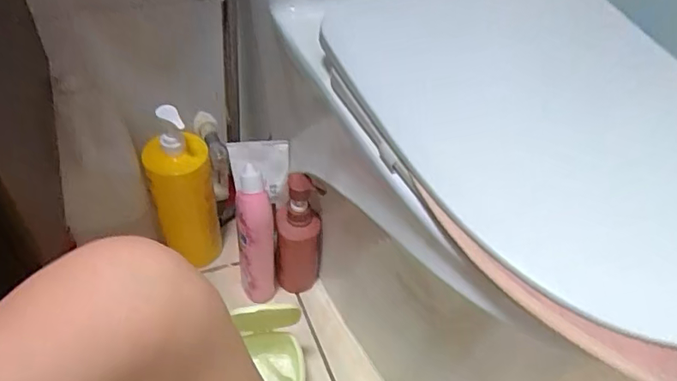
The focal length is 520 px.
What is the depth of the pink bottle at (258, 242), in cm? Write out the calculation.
Opposite edges: (250, 163), (260, 304)
Actual span: about 21.0 cm
Apparent span = sqrt((260 - 250)^2 + (304 - 163)^2) = 141 px
Distance from the camera = focal length * actual span / apparent span = 520 * 21.0 / 141 = 77.4 cm
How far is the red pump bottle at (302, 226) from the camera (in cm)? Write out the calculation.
Opposite edges: (302, 172), (295, 294)
Actual span: about 19.2 cm
Apparent span = sqrt((302 - 295)^2 + (294 - 172)^2) = 122 px
Distance from the camera = focal length * actual span / apparent span = 520 * 19.2 / 122 = 81.8 cm
